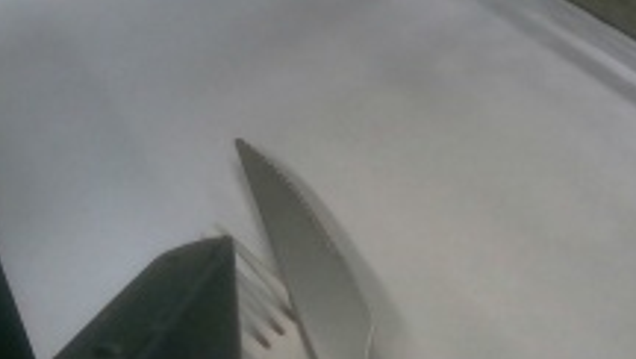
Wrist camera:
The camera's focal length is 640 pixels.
Would you say pixel (251, 169) sits under 0.1 metres away from the camera? Return a boolean.
=> False
How far off is the fork at (266, 331) from the knife at (322, 292)? Use a full sentence.
=> A string stretched from the knife at (322, 292) to the fork at (266, 331) would measure 0.02 metres.
How far does the camera sit from pixel (83, 154)? Tell me briefly.
=> Along the camera's viewing axis, pixel (83, 154) is 0.28 metres out.
Which sits in front relative to the camera, pixel (396, 125) or the fork at (266, 331)? Use a full sentence.
=> In the comparison between pixel (396, 125) and the fork at (266, 331), the closer to the camera is the fork at (266, 331).
Distance of the knife at (322, 292) from the lens? Use a full sentence.
=> Looking through the camera, the knife at (322, 292) is about 0.19 metres away.
Estimate the camera's range to pixel (69, 7). Tell me briefly.
=> The range from the camera to pixel (69, 7) is 0.36 metres.
Has pixel (451, 69) got more than 0.11 metres of space between it and the camera? Return a boolean.
=> True
how far away is pixel (10, 201) from the camera in this shot
Tell me briefly.
=> Pixel (10, 201) lies at roughly 0.27 metres from the camera.
